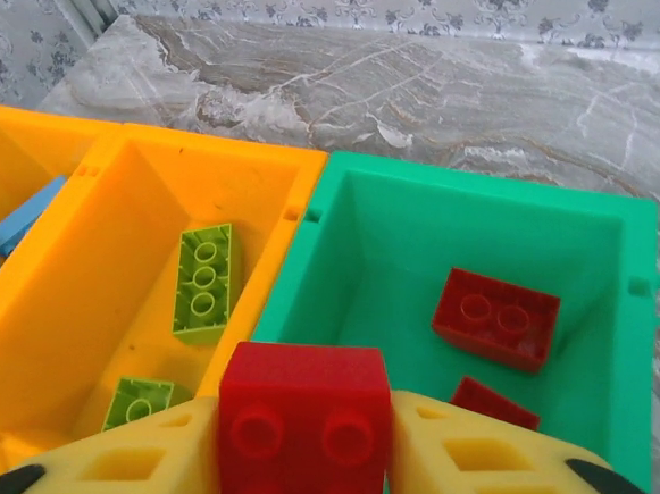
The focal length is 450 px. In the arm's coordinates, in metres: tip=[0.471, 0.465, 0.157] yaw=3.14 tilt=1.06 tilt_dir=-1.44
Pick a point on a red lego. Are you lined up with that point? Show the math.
Red lego: at (305, 411)
Where the gripper would land if lowered vertically: (303, 415)
Gap right in the image ≈ 0.004 m
Gap up in the image ≈ -0.003 m
Image right, in the arm's axes = (cos(yaw), sin(yaw)) = (cos(3.14), sin(3.14)) = (-1.000, 0.002)
Image up, in the arm's axes = (-sin(yaw), cos(yaw)) = (-0.002, -1.000)
Move = gap right × image right + gap up × image up = 0.004 × (-1.000, 0.002) + (-0.003) × (-0.002, -1.000) = (-0.004, 0.003) m
New position = tip + move = (0.471, 0.465) + (-0.004, 0.003) = (0.467, 0.468) m
Distance to move = √((-0.004)² + 0.003²) = 0.005 m
Lined up (within 0.02 m)? 0.005 < 0.02, so yes
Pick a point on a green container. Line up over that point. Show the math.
Green container: at (385, 229)
Where the gripper would land if lowered vertically: (303, 415)
Gap right in the image ≈ 0.023 m
Gap up in the image ≈ 0.102 m
Image right, in the arm's axes = (cos(yaw), sin(yaw)) = (cos(3.14), sin(3.14)) = (-1.000, 0.002)
Image up, in the arm's axes = (-sin(yaw), cos(yaw)) = (-0.002, -1.000)
Move = gap right × image right + gap up × image up = 0.023 × (-1.000, 0.002) + 0.102 × (-0.002, -1.000) = (-0.023, -0.102) m
New position = tip + move = (0.471, 0.465) + (-0.023, -0.102) = (0.448, 0.363) m
Distance to move = √((-0.023)² + (-0.102)²) = 0.105 m
Lined up already (within 0.02 m)? 0.105 ≥ 0.02, so no
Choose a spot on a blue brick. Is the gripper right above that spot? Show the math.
Blue brick: at (5, 236)
Where the gripper would land if lowered vertically: (303, 415)
Gap right in the image ≈ -0.210 m
Gap up in the image ≈ 0.142 m
Image right, in the arm's axes = (cos(yaw), sin(yaw)) = (cos(3.14), sin(3.14)) = (-1.000, 0.002)
Image up, in the arm's axes = (-sin(yaw), cos(yaw)) = (-0.002, -1.000)
Move = gap right × image right + gap up × image up = -0.210 × (-1.000, 0.002) + 0.142 × (-0.002, -1.000) = (0.210, -0.142) m
New position = tip + move = (0.471, 0.465) + (0.210, -0.142) = (0.681, 0.323) m
Distance to move = √(0.210² + (-0.142)²) = 0.254 m
Lined up (within 0.02 m)? 0.254 ≥ 0.02, so no
